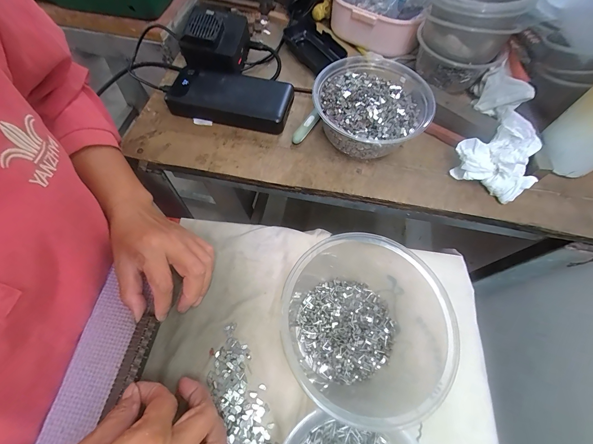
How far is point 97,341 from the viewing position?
27.1cm

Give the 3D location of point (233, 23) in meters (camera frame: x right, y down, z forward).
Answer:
(-0.088, -0.278, 0.388)

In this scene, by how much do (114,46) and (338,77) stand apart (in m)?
0.508

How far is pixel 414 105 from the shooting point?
0.327m

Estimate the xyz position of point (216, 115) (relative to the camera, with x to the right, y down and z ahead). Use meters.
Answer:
(-0.102, -0.137, 0.355)

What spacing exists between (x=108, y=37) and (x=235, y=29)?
34.2 cm

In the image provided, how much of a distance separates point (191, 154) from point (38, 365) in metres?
0.249

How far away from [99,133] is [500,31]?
46.4 cm

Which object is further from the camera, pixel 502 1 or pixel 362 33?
pixel 362 33

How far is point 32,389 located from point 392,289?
339mm

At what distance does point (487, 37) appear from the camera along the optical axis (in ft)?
1.063

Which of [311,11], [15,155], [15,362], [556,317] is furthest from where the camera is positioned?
[311,11]

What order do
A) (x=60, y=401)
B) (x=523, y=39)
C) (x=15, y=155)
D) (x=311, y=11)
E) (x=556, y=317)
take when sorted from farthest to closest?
(x=311, y=11)
(x=556, y=317)
(x=523, y=39)
(x=60, y=401)
(x=15, y=155)

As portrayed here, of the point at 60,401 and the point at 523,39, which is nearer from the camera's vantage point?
the point at 60,401

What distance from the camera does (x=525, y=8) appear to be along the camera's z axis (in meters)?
0.299

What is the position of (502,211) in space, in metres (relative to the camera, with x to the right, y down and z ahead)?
(0.236, -0.013, 0.317)

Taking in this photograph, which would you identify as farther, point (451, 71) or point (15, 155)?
point (451, 71)

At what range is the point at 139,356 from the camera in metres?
0.255

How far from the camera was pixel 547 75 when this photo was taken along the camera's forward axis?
1.111 feet

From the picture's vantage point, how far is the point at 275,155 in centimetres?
34.8

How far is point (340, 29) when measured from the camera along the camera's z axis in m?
0.455

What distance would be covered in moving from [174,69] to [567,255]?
58.2cm

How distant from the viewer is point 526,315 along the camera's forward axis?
435 mm
